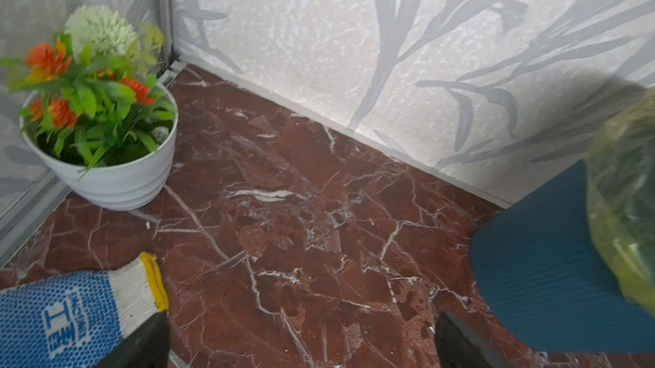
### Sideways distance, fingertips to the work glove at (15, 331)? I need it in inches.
left by 10.2

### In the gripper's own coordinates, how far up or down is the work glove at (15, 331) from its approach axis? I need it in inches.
down by 5.9

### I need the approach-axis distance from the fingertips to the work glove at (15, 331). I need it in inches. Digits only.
4.2

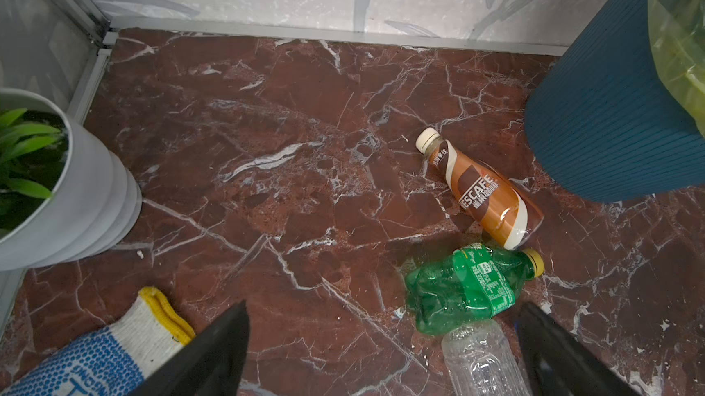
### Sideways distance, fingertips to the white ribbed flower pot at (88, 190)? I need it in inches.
left by 9.2

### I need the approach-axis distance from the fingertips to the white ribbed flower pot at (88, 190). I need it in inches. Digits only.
5.1

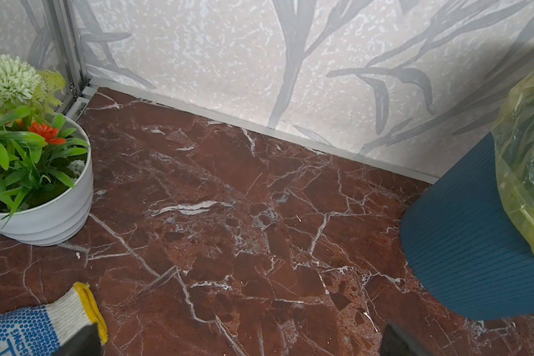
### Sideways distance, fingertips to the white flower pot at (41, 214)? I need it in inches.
left by 7.6

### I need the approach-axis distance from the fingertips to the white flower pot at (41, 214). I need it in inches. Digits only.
7.2

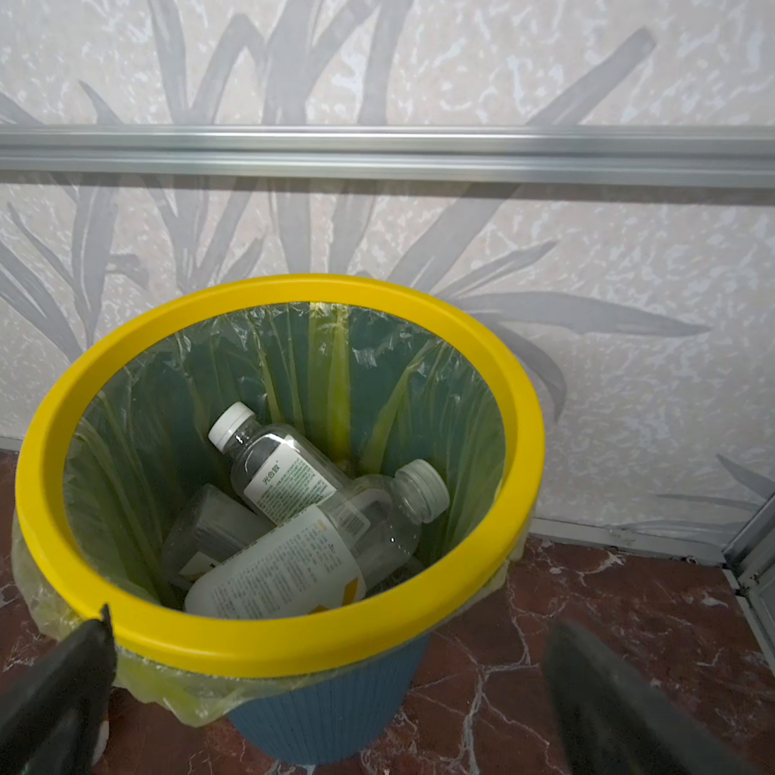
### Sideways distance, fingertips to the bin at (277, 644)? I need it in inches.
left by 0.6

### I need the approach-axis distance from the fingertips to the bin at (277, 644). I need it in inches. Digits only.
1.4

